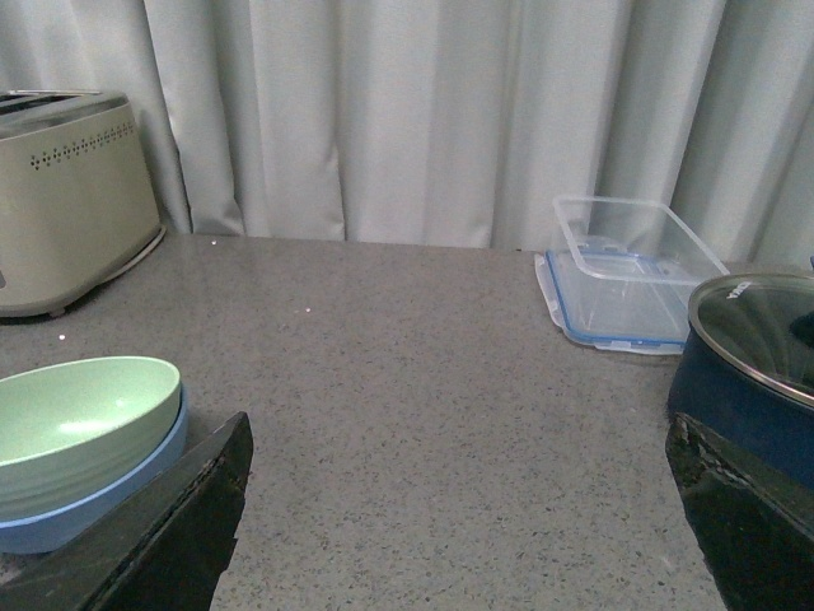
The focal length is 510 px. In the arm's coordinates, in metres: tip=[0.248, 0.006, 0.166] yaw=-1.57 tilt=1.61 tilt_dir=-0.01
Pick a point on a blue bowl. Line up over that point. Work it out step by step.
Blue bowl: pixel (89, 503)
Going straight down, the gripper lands: below the picture
Gap right in the picture ≈ -0.170 m
Gap up in the picture ≈ 0.101 m
Picture right, in the arm's axes = (cos(yaw), sin(yaw)) = (cos(-1.57), sin(-1.57)) = (0.001, -1.000)
Picture up, in the arm's axes = (-sin(yaw), cos(yaw)) = (1.000, 0.001)
Move = gap right × picture right + gap up × picture up = -0.170 × (0.001, -1.000) + 0.101 × (1.000, 0.001) = (0.101, 0.170) m
Goal = tip + move = (0.248, 0.006) + (0.101, 0.170) = (0.349, 0.176) m
Length of the move = √(0.101² + 0.170²) = 0.198 m
Lined up before moving (within 0.02 m)? 0.198 ≥ 0.02, so no
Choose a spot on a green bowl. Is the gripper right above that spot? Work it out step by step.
Green bowl: pixel (76, 413)
Going straight down, the gripper lands: below the picture
Gap right in the picture ≈ -0.235 m
Gap up in the picture ≈ 0.193 m
Picture right, in the arm's axes = (cos(yaw), sin(yaw)) = (cos(-1.57), sin(-1.57)) = (0.001, -1.000)
Picture up, in the arm's axes = (-sin(yaw), cos(yaw)) = (1.000, 0.001)
Move = gap right × picture right + gap up × picture up = -0.235 × (0.001, -1.000) + 0.193 × (1.000, 0.001) = (0.193, 0.235) m
Goal = tip + move = (0.248, 0.006) + (0.193, 0.235) = (0.441, 0.241) m
Length of the move = √(0.193² + 0.235²) = 0.304 m
Lined up (within 0.02 m)? 0.304 ≥ 0.02, so no
